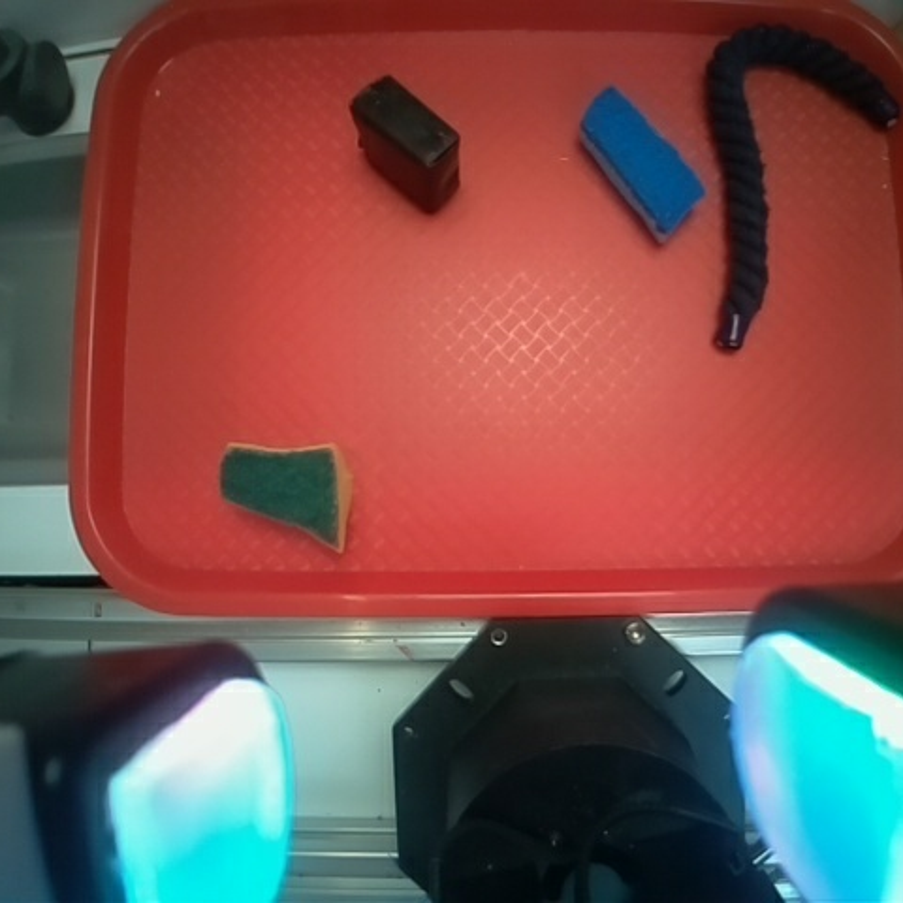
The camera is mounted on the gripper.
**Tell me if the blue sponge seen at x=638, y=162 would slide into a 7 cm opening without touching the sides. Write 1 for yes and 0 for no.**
1

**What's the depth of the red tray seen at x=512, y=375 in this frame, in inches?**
It's about 11.3 in away.

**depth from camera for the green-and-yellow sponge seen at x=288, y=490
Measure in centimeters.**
It's about 26.7 cm away.

